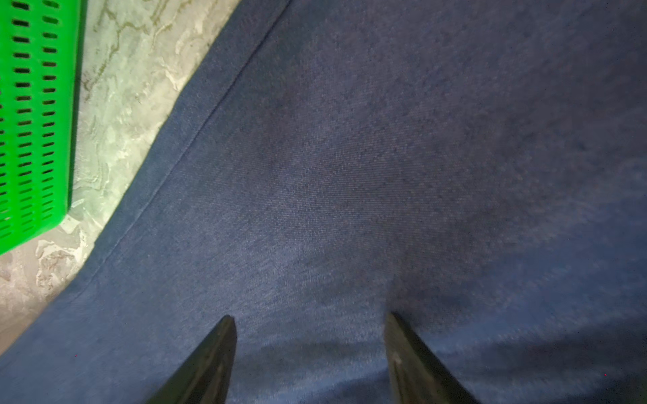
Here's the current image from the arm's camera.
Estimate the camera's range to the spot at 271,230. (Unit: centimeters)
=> About 12.9cm.
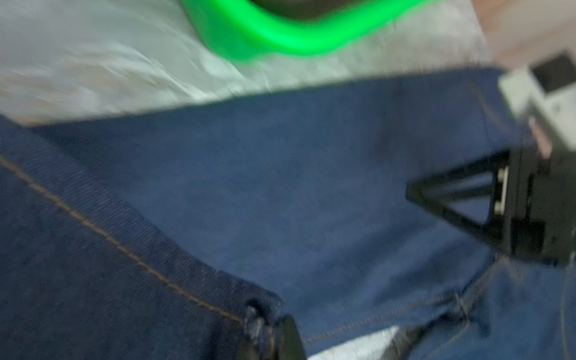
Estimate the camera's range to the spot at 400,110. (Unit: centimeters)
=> About 33.4cm.
